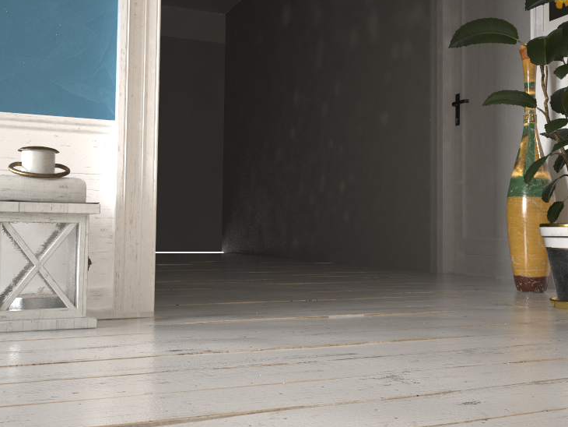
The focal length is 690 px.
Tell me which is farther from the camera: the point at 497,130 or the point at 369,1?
the point at 369,1

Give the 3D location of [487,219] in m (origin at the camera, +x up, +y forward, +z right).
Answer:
(-0.04, 4.21, 1.25)

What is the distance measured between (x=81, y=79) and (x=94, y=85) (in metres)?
0.04

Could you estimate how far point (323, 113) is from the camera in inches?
238

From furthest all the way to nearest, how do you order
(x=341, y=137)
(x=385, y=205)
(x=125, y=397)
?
(x=341, y=137)
(x=385, y=205)
(x=125, y=397)

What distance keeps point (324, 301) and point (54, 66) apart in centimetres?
124

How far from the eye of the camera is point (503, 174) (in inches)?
161

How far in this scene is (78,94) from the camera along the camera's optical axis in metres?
2.14

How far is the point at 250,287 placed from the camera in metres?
3.14

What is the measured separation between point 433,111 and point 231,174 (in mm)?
4077

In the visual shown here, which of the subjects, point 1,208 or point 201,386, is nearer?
point 201,386

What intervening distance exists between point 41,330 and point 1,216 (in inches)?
12.0

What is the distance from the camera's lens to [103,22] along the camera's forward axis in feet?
7.11

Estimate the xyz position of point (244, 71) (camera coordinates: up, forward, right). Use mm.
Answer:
(1646, 7944, -454)

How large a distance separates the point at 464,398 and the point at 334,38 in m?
5.12

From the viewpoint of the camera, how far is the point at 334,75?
586 centimetres

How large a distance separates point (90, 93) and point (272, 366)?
121 cm

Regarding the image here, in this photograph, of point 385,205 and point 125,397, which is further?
point 385,205

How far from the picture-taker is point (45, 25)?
2.10m

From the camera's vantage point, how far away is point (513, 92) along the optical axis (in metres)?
2.50

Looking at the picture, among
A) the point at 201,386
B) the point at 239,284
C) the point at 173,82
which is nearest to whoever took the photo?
the point at 201,386

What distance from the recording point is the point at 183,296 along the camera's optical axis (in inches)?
107

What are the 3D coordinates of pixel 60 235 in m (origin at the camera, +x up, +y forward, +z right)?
(-0.06, 1.80, -0.58)
